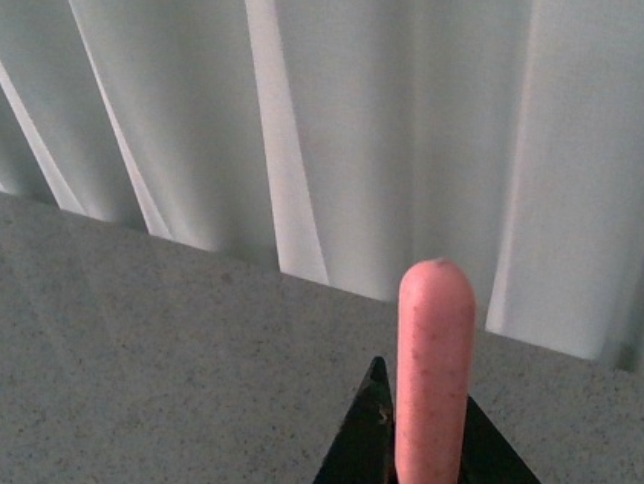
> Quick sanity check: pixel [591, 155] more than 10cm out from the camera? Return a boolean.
True
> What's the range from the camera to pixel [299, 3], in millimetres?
364mm
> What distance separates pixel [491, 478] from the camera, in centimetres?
7.0cm
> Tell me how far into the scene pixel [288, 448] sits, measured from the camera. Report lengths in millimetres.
411mm
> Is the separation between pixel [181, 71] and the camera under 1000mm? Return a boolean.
True
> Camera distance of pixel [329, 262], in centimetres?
51.1cm
